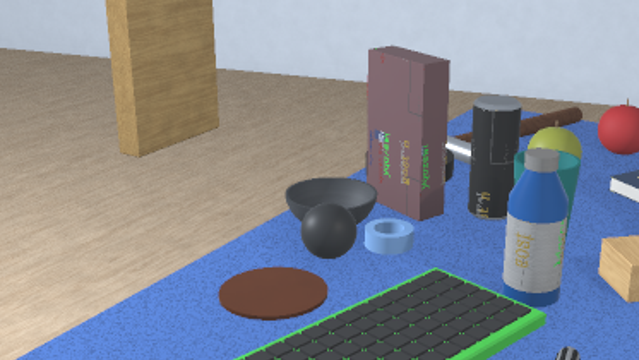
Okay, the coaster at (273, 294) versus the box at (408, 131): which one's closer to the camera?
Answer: the coaster
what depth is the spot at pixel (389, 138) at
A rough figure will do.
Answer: ~1.01 metres
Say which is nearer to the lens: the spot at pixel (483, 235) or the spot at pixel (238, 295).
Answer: the spot at pixel (238, 295)
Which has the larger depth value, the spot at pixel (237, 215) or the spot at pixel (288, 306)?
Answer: the spot at pixel (237, 215)
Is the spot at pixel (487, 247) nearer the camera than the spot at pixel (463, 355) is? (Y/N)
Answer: N
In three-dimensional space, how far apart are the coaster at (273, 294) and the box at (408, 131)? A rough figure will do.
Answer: ~0.26 metres
